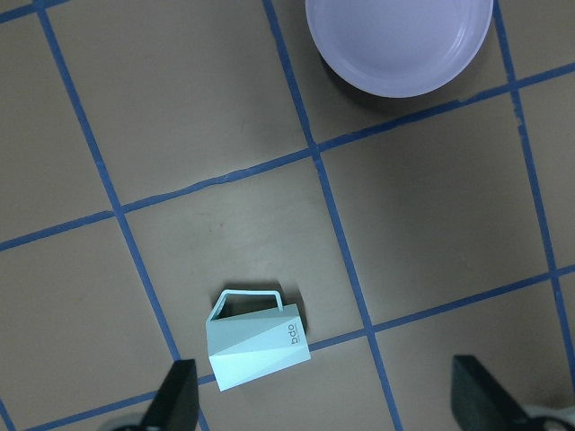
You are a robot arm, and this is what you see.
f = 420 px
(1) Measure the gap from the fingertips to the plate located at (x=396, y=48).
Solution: 40.8 cm.
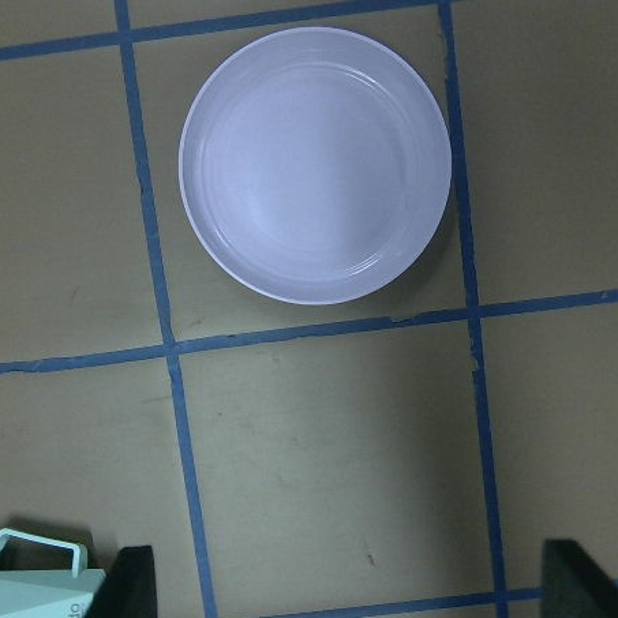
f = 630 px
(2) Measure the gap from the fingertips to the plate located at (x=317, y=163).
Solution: 37.4 cm.
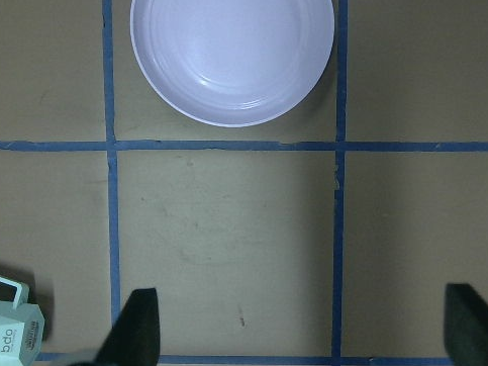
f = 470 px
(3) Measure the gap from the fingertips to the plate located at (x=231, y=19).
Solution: 36.5 cm.
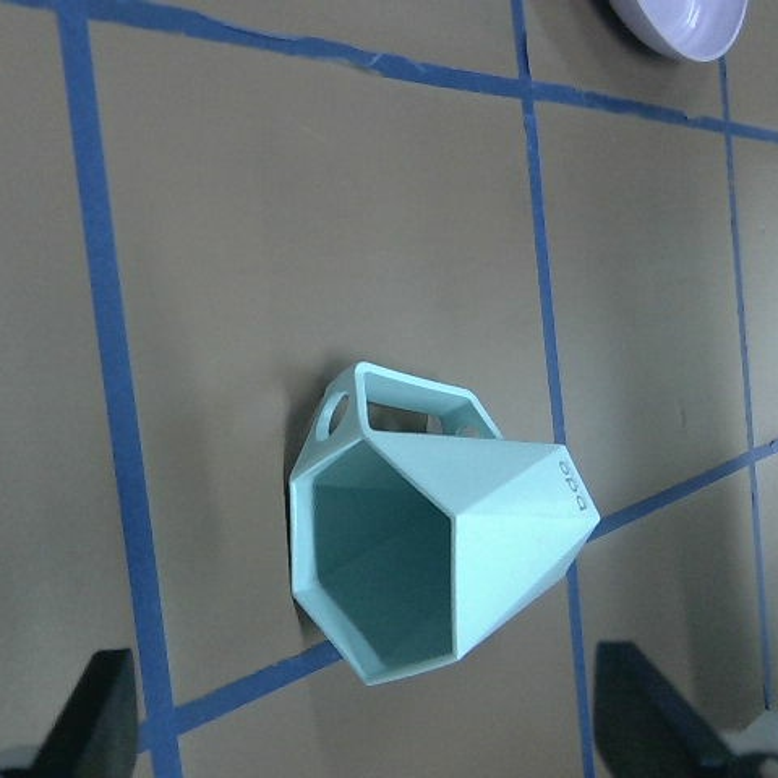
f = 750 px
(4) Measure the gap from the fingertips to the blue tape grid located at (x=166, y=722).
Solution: 12.0 cm.
